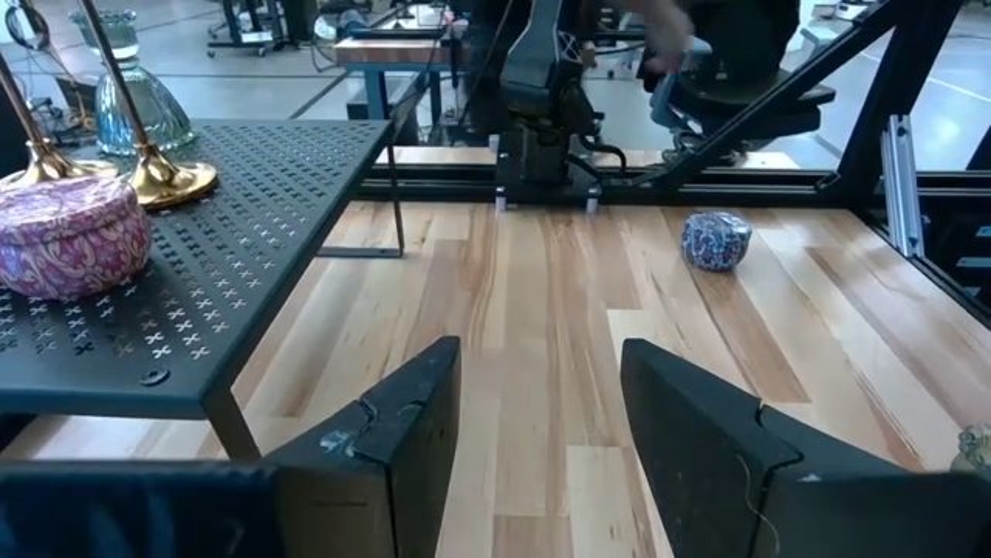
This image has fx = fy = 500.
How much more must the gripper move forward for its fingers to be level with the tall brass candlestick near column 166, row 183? 0.216 m
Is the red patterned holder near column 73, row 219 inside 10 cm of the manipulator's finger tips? no
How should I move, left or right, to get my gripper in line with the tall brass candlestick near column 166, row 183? left
